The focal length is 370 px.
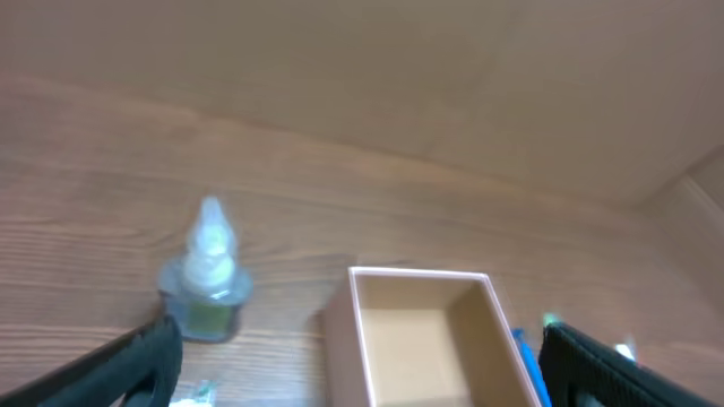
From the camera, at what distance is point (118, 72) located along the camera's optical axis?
53.9cm

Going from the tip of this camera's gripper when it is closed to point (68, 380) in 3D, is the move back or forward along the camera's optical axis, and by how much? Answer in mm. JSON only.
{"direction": "back", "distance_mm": 34}

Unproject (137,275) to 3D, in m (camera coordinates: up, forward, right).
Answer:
(-0.078, 0.402, -0.250)

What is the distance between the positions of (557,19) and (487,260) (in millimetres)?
398

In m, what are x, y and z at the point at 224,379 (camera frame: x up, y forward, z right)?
(-0.177, 0.370, -0.141)

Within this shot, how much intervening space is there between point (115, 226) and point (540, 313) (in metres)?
0.63

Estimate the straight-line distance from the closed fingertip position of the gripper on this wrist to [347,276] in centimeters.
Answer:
30.3

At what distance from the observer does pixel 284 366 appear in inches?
15.74

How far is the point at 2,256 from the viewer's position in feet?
1.20

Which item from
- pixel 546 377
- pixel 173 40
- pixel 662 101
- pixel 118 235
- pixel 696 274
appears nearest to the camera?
pixel 546 377

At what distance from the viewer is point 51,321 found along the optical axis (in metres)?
0.34

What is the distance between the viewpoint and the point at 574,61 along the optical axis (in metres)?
0.62

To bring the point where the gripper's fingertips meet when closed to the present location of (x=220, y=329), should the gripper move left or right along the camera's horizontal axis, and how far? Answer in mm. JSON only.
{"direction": "left", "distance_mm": 141}

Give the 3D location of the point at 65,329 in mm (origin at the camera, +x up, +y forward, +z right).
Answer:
(-119, 345, -284)

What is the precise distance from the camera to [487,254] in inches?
25.40

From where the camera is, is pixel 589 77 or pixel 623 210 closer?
pixel 589 77

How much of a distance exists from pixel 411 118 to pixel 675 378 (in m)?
0.64

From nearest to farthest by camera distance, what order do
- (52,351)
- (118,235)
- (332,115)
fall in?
(52,351), (118,235), (332,115)

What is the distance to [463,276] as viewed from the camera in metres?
0.45

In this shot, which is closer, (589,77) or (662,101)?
(589,77)

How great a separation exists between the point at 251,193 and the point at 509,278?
17.61 inches

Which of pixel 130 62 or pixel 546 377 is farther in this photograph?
pixel 130 62

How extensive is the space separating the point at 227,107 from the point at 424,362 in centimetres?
49.2

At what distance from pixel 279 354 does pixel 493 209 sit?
51.6cm

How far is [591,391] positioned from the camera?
75 millimetres

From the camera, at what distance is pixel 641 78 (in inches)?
26.14

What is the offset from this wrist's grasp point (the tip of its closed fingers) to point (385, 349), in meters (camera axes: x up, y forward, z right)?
(-0.147, 0.361, 0.027)
